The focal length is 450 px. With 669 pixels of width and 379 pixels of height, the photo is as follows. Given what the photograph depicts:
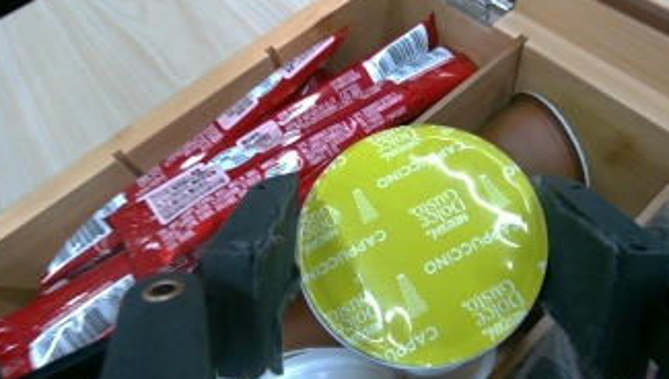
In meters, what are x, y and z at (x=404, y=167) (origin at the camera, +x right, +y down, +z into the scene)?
(0.015, -0.005, 0.093)

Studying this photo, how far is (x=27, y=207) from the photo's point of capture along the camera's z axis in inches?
6.56

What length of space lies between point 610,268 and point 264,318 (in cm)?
5.6

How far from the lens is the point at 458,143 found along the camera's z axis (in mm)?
93

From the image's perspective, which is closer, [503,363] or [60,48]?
[503,363]

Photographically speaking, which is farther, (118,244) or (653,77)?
(118,244)

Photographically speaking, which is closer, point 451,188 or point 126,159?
point 451,188

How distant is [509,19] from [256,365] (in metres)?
0.152

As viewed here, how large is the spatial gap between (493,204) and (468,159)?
0.035ft

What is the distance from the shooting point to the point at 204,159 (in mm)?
162

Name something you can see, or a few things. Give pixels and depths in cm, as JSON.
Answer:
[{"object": "yellow-lidded capsule", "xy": [423, 242], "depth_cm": 8.7}]

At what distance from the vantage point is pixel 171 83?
293mm

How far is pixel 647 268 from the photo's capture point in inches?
2.53

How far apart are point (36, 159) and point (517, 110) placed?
0.906 feet

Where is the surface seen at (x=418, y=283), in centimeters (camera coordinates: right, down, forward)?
(1.6, 1.8, 8.5)

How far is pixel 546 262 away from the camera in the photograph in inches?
3.40

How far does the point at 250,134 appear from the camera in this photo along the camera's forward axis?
0.166 meters

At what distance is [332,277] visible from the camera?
89 millimetres
